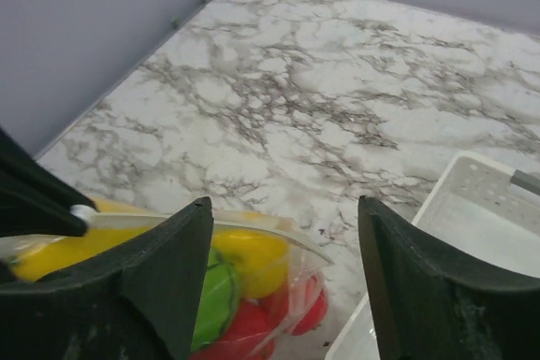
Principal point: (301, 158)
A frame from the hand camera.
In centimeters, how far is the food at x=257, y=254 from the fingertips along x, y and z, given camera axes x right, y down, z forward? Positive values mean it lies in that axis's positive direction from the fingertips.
(-2.9, 5.8, 14.7)
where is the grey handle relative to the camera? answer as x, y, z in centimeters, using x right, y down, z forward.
(24.7, 2.3, 40.3)
